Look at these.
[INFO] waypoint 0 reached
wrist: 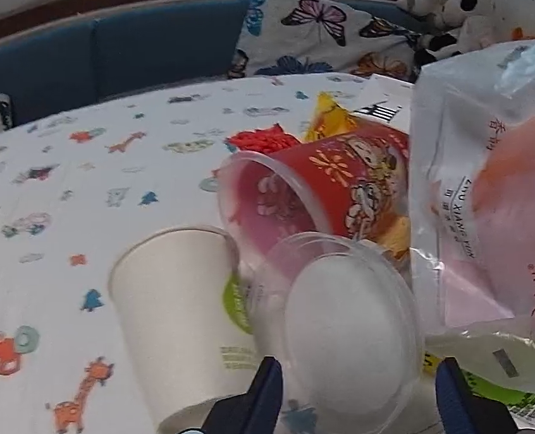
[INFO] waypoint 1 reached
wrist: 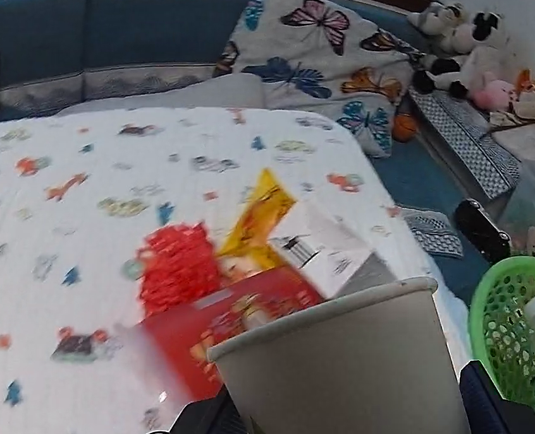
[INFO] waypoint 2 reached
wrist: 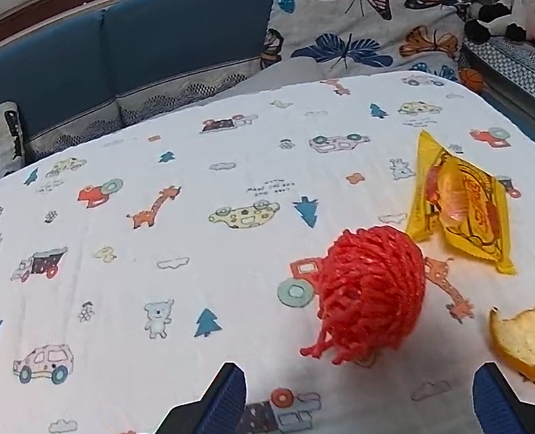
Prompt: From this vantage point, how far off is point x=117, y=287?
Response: roughly 25.0 cm

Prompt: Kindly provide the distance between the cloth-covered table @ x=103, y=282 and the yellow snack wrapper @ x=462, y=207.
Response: roughly 24.3 cm

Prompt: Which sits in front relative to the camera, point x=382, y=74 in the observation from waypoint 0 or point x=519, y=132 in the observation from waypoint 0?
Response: point x=519, y=132 in the observation from waypoint 0

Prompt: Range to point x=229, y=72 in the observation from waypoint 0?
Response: roughly 118.5 cm

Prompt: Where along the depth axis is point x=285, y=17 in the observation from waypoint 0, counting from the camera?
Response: roughly 109.6 cm

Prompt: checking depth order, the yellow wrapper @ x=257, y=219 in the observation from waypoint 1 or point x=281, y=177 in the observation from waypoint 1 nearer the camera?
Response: the yellow wrapper @ x=257, y=219 in the observation from waypoint 1

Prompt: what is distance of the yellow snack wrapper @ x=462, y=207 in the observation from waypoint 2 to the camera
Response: roughly 21.7 cm

